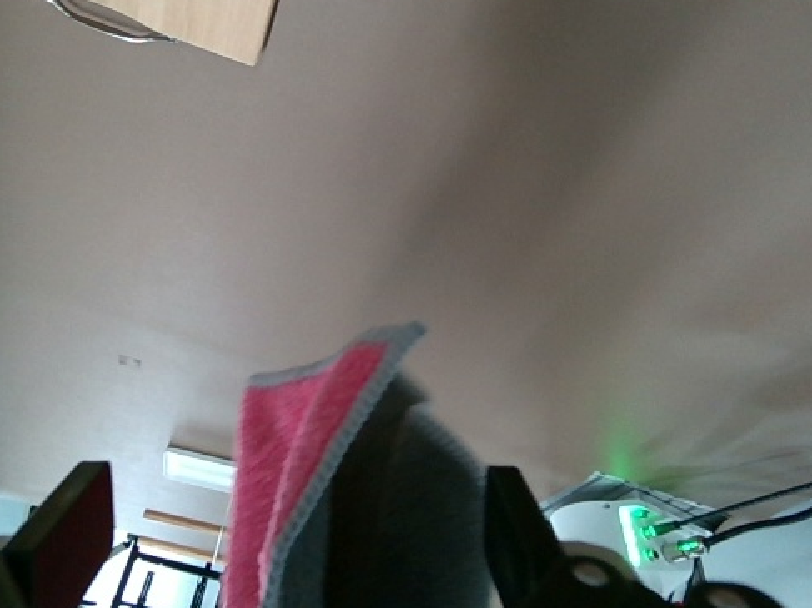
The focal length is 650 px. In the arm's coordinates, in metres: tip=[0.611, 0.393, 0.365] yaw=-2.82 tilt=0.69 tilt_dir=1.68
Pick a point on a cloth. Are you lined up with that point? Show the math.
Cloth: pixel (310, 508)
Where the gripper would land, going straight down: (327, 375)
Error right in the picture ≈ 0.006 m (measured in the arm's xy plane; from this camera angle, the point appears left of the landing spot)
Error up in the picture ≈ 0.022 m (measured in the arm's xy plane; from this camera angle, the point appears below the landing spot)
Picture right, in the arm's axes = (cos(yaw), sin(yaw)) = (cos(-2.82), sin(-2.82)) = (-0.949, -0.316)
Picture up, in the arm's axes = (-sin(yaw), cos(yaw)) = (0.316, -0.949)
Move = error right × picture right + error up × picture up = 0.006 × (-0.949, -0.316) + 0.022 × (0.316, -0.949) = (0.001, -0.023) m
Goal = tip + move = (0.611, 0.393) + (0.001, -0.023) = (0.612, 0.370) m
Distance to move = √(0.001² + (-0.023)²) = 0.023 m
Lined up (within 0.02 m)? 0.023 ≥ 0.02, so no
